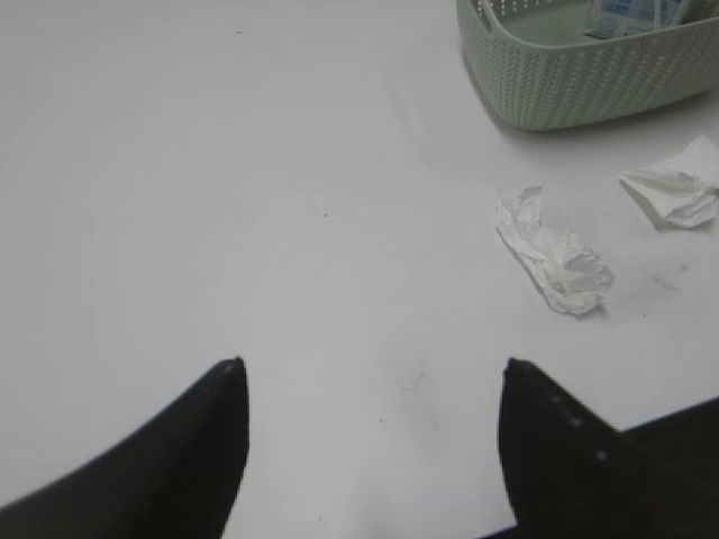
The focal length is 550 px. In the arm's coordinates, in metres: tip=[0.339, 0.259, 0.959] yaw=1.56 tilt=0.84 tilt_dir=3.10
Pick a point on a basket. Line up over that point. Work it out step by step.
Basket: pixel (562, 79)
Where the gripper would land: (352, 485)
Offset right in the image ≈ 0.126 m
Offset up in the image ≈ 0.236 m
Image right, in the arm's axes = (cos(yaw), sin(yaw)) = (cos(1.56), sin(1.56)) = (0.011, 1.000)
Image up, in the arm's axes = (-sin(yaw), cos(yaw)) = (-1.000, 0.011)
Move = offset right · image right + offset up · image up = 0.126 · (0.011, 1.000) + 0.236 · (-1.000, 0.011) = (-0.235, 0.129) m
New position = tip + move = (0.339, 0.259) + (-0.235, 0.129) = (0.104, 0.388) m
Length of the move = √((-0.235)² + 0.129²) = 0.268 m
Lined up to begin with (within 0.02 m)? 0.268 ≥ 0.02, so no
